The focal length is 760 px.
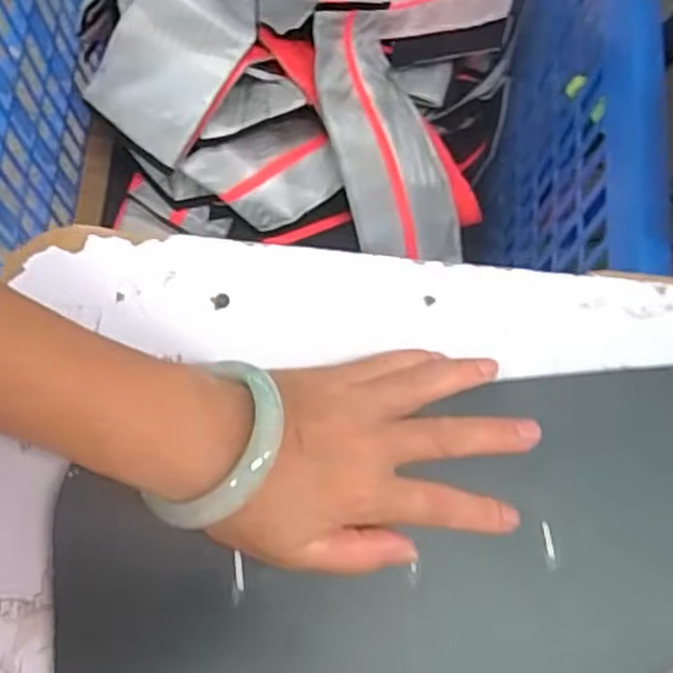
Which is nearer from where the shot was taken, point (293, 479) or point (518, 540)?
point (293, 479)

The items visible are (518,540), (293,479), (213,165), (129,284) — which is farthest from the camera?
(213,165)

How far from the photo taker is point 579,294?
39.0cm

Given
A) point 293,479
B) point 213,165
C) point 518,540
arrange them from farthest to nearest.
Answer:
point 213,165
point 518,540
point 293,479

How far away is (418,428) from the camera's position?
33.5 centimetres

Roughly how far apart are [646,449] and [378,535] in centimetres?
13.7

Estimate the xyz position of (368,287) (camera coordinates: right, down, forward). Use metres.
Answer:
(0.016, -0.025, 0.389)

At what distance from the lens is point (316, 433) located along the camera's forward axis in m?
0.32

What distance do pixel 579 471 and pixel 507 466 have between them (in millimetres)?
36

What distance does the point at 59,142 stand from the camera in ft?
3.06

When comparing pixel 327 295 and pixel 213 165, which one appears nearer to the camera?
pixel 327 295

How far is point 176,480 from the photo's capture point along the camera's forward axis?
30.6cm

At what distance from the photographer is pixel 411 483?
32.6 centimetres

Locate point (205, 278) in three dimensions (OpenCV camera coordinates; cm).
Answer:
(-6.6, -2.9, 38.7)

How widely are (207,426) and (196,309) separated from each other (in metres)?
0.09

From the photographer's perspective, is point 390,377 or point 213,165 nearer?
point 390,377

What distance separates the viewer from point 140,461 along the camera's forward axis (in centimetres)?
30.5

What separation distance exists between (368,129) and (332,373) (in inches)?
23.87

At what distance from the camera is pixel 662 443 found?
0.36m

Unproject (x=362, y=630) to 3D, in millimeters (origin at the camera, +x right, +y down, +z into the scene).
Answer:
(12, 133, 338)

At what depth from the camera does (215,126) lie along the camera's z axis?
34.12 inches

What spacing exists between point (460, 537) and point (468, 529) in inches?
0.68

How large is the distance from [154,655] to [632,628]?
0.21m
